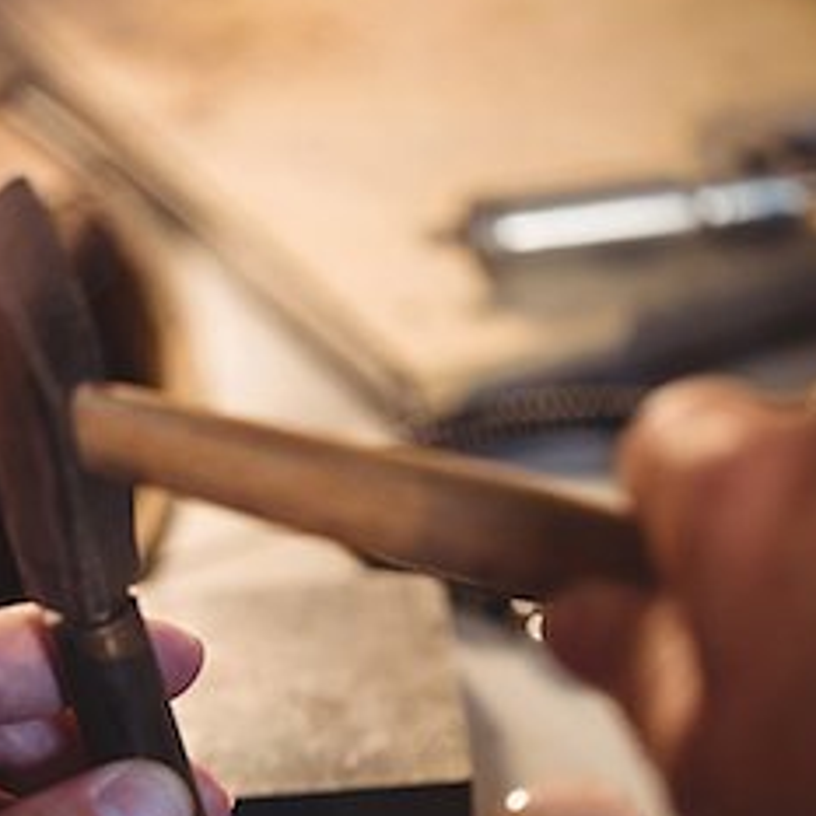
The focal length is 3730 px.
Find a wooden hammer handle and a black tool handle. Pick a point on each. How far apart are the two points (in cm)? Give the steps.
Wooden hammer handle: pixel (369, 495), depth ≈ 60.8 cm
Black tool handle: pixel (155, 737), depth ≈ 69.0 cm
Offset across the image ≈ 5.7 cm
Depth offset = 69.0 − 60.8 = 8.2 cm
Total distance = √(offset across the image² + depth offset²) = √(5.7² + 8.2²) = 10.0 cm
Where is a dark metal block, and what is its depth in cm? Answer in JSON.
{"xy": [334, 733], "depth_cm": 80.7}
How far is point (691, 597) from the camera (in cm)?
57.6
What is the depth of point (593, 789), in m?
0.84
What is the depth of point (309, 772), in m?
0.79
